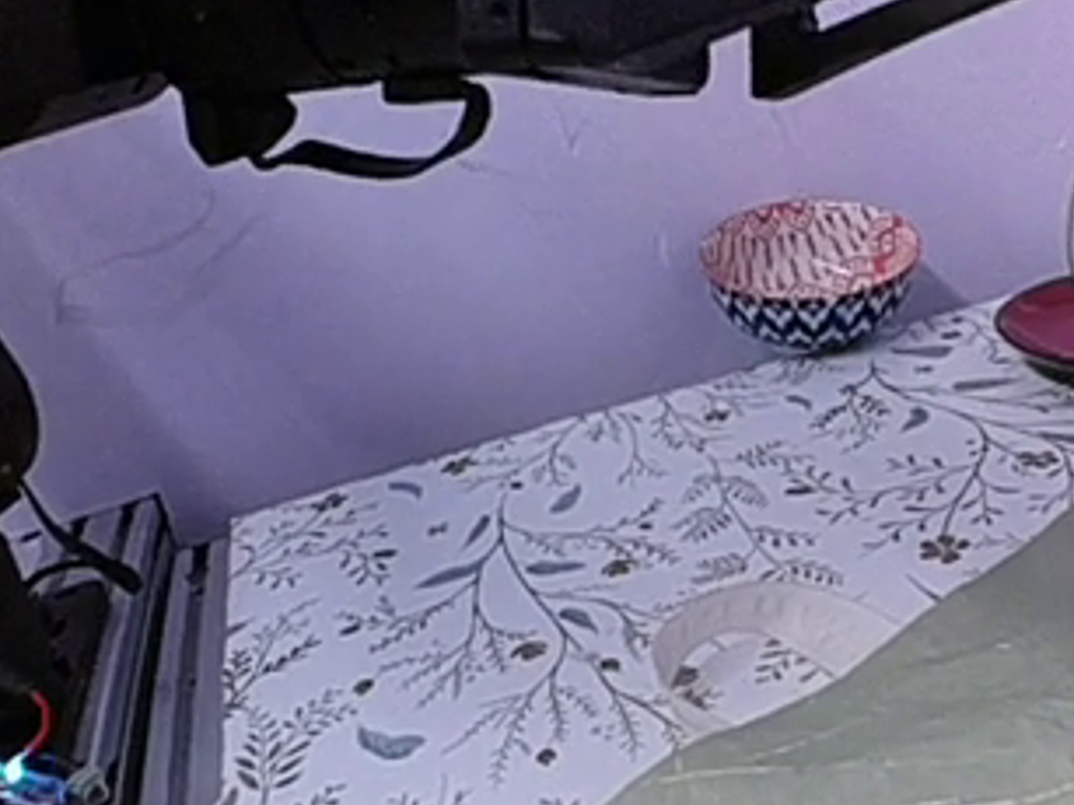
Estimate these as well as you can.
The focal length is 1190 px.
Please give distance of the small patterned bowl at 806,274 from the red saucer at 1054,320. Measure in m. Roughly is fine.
0.14 meters

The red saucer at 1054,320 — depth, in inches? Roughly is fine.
22 inches

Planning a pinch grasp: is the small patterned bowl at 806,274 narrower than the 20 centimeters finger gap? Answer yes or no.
Yes

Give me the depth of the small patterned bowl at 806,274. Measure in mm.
622 millimeters

